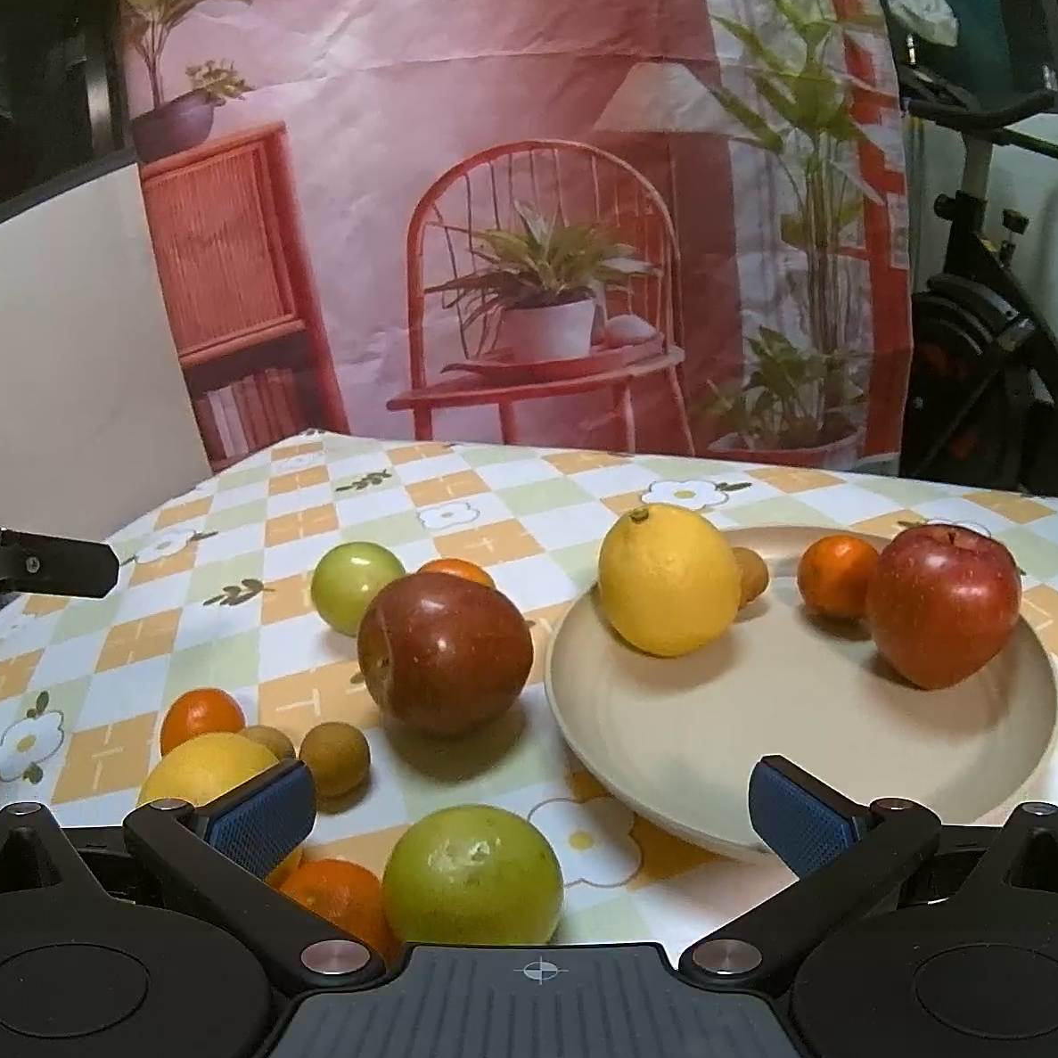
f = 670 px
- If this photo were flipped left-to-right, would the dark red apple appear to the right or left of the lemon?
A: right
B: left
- A
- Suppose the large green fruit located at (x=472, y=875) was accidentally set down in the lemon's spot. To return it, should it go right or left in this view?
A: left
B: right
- A
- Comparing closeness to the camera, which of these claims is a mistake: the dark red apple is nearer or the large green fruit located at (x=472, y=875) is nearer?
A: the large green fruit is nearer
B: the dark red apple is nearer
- B
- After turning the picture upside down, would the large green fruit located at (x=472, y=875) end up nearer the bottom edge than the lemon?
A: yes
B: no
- B
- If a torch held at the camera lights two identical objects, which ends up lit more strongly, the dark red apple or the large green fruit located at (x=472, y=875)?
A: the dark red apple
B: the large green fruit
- B
